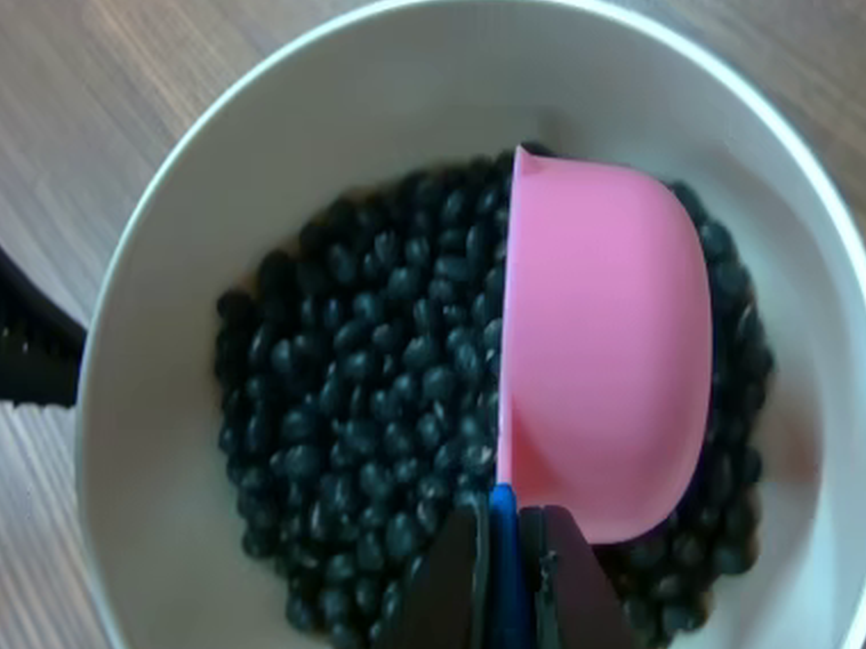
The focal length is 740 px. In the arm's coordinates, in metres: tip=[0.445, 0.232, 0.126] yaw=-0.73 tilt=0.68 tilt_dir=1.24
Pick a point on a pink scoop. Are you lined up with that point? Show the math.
Pink scoop: pixel (608, 330)
Where the gripper would land if lowered straight down: (512, 542)
Gap right in the picture ≈ 0.008 m
Gap up in the picture ≈ 0.030 m
Picture right, in the arm's axes = (cos(yaw), sin(yaw)) = (cos(-0.73), sin(-0.73)) = (0.745, -0.667)
Picture up, in the arm's axes = (-sin(yaw), cos(yaw)) = (0.667, 0.745)
Move = gap right * picture right + gap up * picture up = 0.008 * (0.745, -0.667) + 0.030 * (0.667, 0.745) = (0.026, 0.017) m
Target = tip + move = (0.445, 0.232) + (0.026, 0.017) = (0.471, 0.249) m
Length of the move = sqrt(0.026^2 + 0.017^2) = 0.031 m
Lined up (within 0.02 m)? 0.031 >= 0.02, so no
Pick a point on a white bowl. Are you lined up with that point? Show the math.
White bowl: pixel (446, 74)
Where the gripper would land if lowered straight down: (512, 542)
Gap right in the picture ≈ -0.033 m
Gap up in the picture ≈ 0.092 m
Picture right, in the arm's axes = (cos(yaw), sin(yaw)) = (cos(-0.73), sin(-0.73)) = (0.745, -0.667)
Picture up, in the arm's axes = (-sin(yaw), cos(yaw)) = (0.667, 0.745)
Move = gap right * picture right + gap up * picture up = -0.033 * (0.745, -0.667) + 0.092 * (0.667, 0.745) = (0.037, 0.091) m
Target = tip + move = (0.445, 0.232) + (0.037, 0.091) = (0.482, 0.323) m
Length of the move = sqrt(0.037^2 + 0.091^2) = 0.098 m
Lined up (within 0.02 m)? 0.098 >= 0.02, so no
